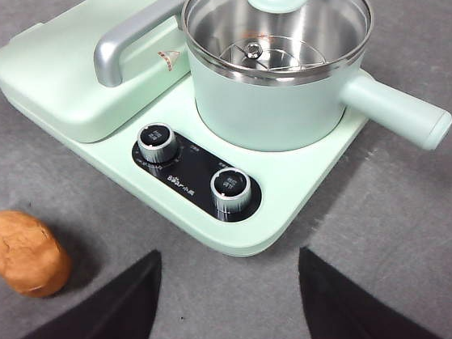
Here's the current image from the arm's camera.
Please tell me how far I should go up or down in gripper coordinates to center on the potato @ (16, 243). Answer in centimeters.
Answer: down 9.1 cm
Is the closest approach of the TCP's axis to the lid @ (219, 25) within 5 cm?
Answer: no
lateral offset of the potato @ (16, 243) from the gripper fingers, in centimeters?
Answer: left 17.5 cm
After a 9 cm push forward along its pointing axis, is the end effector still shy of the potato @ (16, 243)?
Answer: yes
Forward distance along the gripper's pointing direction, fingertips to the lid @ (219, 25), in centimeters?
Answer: 26.1 cm
